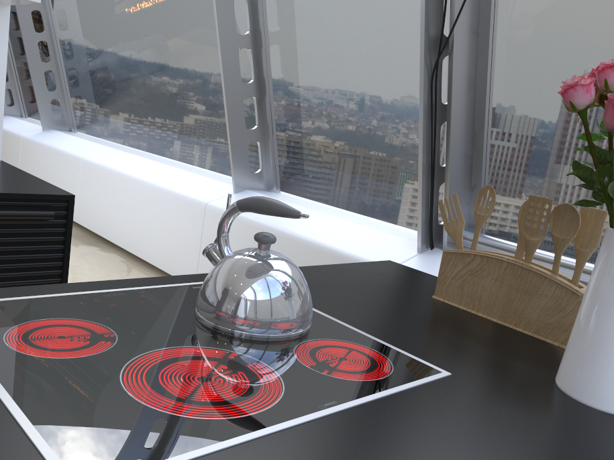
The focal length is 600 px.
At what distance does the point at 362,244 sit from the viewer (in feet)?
9.96

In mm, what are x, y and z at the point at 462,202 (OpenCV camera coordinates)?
(753, -131, 2867)

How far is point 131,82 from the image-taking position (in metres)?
5.27

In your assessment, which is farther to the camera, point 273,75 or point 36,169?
point 36,169

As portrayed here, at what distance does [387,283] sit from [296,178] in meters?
2.44

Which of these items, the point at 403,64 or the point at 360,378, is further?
the point at 403,64

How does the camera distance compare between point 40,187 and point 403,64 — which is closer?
point 40,187

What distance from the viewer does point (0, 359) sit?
802 mm

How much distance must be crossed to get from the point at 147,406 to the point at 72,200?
1537mm

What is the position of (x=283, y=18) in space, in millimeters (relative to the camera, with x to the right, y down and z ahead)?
(-140, -1269, 3580)

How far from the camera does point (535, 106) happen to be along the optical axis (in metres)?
2.56

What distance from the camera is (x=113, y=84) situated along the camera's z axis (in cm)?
554

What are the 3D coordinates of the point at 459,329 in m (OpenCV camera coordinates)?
(0.32, 0.21, 1.26)

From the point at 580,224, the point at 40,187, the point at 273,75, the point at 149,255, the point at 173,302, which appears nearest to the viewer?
the point at 173,302

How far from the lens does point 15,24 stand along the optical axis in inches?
276

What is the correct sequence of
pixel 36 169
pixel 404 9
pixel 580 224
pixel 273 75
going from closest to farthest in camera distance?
pixel 580 224, pixel 404 9, pixel 273 75, pixel 36 169

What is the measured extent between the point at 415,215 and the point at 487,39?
3.32 feet

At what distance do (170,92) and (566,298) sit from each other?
4.13 m

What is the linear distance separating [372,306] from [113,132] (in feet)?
16.6

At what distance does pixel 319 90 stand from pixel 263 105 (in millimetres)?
531

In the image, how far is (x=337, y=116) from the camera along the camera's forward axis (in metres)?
3.48

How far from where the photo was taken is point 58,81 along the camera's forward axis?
21.0 feet

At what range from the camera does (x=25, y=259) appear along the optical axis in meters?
2.06
